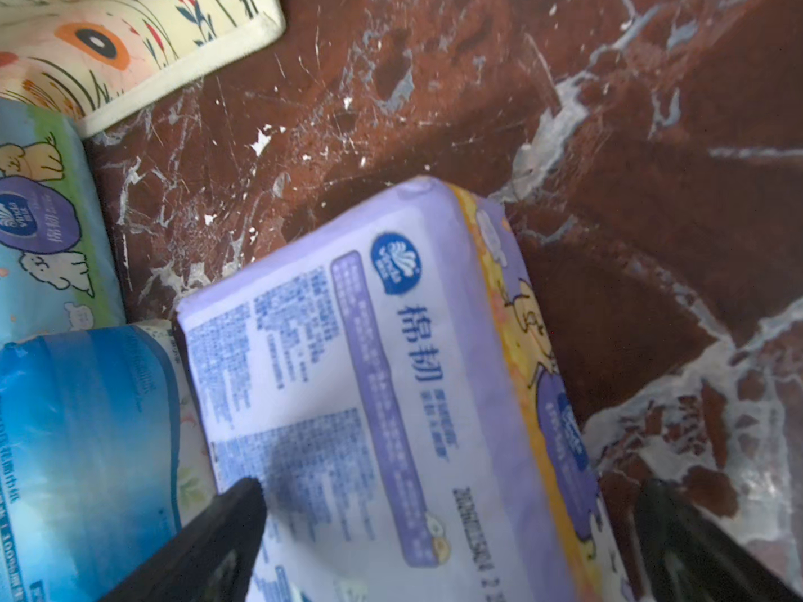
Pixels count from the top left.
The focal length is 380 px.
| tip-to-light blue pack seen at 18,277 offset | 21 centimeters left; 0 centimeters up; 10 centimeters forward |
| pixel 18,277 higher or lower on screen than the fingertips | higher |
